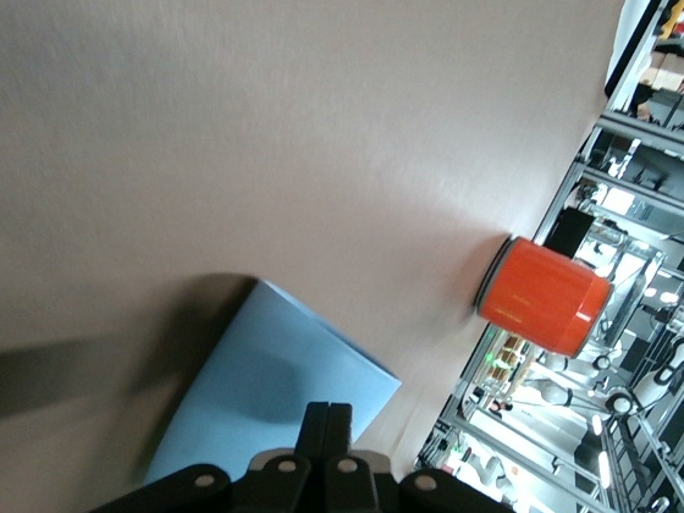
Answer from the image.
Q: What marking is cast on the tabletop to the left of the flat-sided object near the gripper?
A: A dark shadow
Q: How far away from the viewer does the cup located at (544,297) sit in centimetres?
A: ~84.7 cm
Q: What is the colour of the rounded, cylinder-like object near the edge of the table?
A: The rounded object is orange-red.
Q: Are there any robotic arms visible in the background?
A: Yes, robotic arms are visible in the background.
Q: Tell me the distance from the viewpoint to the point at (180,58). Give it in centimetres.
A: ~14.0 cm
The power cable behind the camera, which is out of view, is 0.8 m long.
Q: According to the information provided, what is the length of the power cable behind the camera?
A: The power cable is 0.8 m long.
